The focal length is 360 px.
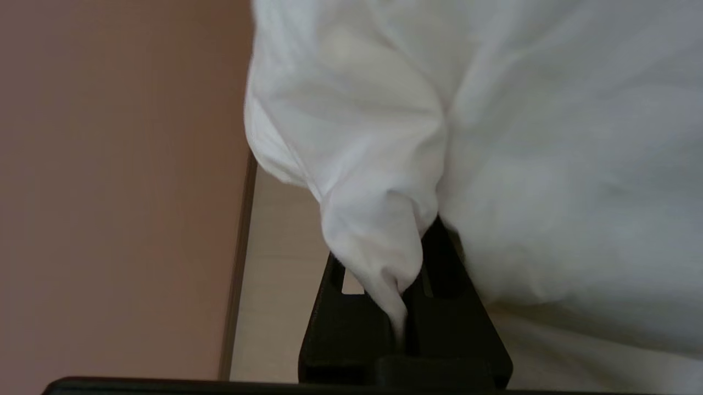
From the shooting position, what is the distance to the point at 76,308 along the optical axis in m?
0.94

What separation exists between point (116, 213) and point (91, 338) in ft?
1.14

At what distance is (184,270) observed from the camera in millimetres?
1176

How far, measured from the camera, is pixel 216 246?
1.27 metres

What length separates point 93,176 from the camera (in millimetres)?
987

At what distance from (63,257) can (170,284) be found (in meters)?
0.30

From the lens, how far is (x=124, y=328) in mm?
1024

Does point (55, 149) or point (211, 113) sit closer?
point (55, 149)

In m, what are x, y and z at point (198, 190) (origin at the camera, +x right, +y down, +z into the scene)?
(-0.527, -0.039, 1.231)

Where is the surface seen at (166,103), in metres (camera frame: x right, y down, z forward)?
(-0.604, -0.322, 1.161)

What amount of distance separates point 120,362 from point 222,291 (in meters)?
0.36

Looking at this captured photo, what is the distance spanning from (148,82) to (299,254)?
2.380ft

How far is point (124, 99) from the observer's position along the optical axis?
106.4cm

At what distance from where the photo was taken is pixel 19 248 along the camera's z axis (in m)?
0.85

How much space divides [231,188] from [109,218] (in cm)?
41.6

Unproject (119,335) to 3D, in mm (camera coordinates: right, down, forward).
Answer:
(-661, 381, 1011)

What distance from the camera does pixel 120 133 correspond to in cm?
105.0

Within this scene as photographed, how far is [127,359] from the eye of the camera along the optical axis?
40.24 inches

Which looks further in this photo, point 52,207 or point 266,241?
point 266,241

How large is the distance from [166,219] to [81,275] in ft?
0.89
